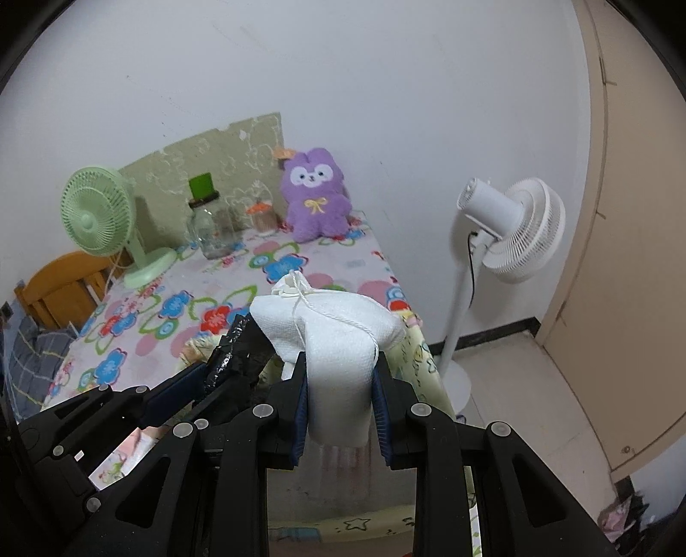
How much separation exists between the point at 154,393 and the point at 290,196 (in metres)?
0.489

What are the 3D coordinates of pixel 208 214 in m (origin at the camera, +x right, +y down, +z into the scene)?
(-0.272, -0.164, 0.478)

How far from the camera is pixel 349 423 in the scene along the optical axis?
0.103 m

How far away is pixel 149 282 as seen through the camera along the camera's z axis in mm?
500

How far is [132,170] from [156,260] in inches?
10.58

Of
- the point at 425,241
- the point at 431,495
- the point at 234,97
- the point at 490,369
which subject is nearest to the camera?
the point at 431,495

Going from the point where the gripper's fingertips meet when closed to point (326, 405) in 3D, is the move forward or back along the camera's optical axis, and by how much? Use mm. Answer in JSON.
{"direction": "back", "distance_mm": 28}

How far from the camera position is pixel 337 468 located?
7.31 inches

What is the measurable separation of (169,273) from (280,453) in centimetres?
60.0

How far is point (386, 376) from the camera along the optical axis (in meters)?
0.097

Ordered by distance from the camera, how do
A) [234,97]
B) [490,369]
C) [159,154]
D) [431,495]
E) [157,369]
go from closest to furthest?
1. [431,495]
2. [157,369]
3. [234,97]
4. [159,154]
5. [490,369]

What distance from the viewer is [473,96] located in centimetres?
48.0

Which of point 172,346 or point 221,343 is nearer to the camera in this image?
point 221,343

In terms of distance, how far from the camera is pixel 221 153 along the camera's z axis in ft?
1.709

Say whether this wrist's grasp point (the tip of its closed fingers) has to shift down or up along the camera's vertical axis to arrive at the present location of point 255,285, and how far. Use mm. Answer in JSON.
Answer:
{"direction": "up", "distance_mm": 51}

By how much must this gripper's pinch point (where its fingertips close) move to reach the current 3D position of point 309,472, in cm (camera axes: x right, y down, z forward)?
(-2.8, 11.4, 5.6)

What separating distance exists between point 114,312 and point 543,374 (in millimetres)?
1550

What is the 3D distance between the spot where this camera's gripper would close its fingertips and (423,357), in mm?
65

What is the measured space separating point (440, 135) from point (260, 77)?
0.461 m

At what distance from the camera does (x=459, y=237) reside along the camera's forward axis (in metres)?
0.740

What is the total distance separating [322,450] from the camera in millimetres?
201

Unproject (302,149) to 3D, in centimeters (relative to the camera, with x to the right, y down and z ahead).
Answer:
(-8.9, -33.9, 55.0)

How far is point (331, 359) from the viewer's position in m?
0.100

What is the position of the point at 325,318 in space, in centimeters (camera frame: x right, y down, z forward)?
(-0.6, 1.0, 10.8)

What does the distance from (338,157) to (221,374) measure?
22.83 inches

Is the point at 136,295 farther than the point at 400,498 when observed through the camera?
Yes
